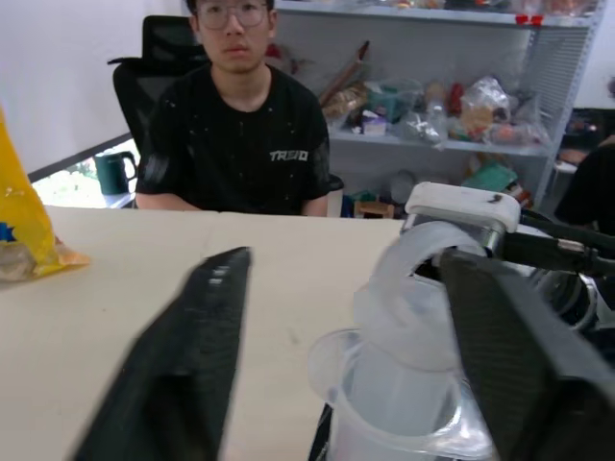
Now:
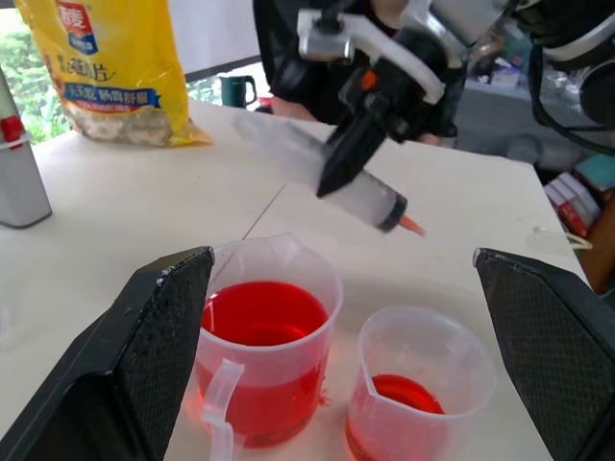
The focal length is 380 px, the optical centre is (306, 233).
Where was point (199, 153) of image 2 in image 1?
[74, 279]
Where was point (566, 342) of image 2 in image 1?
on the gripper
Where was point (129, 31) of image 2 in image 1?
out of view
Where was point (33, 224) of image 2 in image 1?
out of view
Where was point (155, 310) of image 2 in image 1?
on the gripper
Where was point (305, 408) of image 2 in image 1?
out of view
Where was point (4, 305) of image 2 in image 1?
out of view
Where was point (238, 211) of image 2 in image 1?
hidden
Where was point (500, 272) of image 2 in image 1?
on the gripper
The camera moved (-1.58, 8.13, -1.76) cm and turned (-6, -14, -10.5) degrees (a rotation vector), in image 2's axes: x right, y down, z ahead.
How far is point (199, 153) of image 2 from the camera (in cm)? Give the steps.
In image 1: (74, 279)
Lens distortion: small
With the camera's turn undone = (74, 279) rotated by (6, 14, 10.5) degrees = (186, 206)
Parallax in y = 206 - 153 = 53 px
Pixels from centre = 206 - 233 = -27 px
Depth = (focal length · move down - pixels from centre · move ahead) / parallax = (380 · 8.13 - (-27) · (-1.76)) / 53 = (3089.4 - 47.52) / 53 = 3041.88 / 53 = 57.4 cm
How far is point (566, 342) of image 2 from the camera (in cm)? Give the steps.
In image 1: it moves with the camera, so can't triangulate
Estimated depth ≈ 6.6 cm
